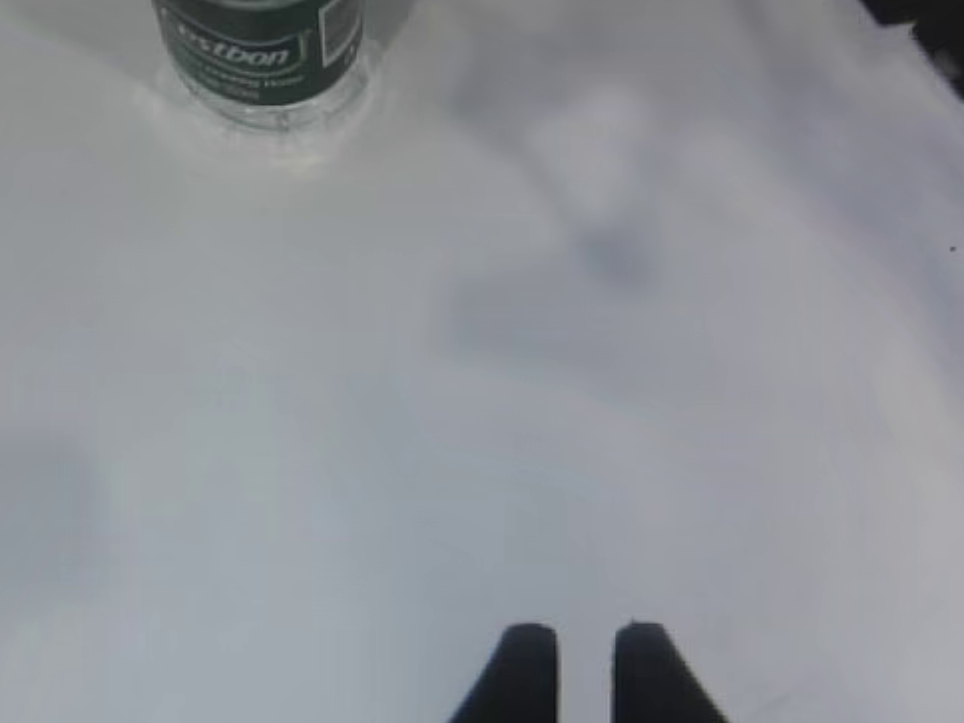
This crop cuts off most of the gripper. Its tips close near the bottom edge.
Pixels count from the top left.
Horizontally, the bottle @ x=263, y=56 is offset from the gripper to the left.
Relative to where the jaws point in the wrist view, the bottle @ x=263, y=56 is three inches up.
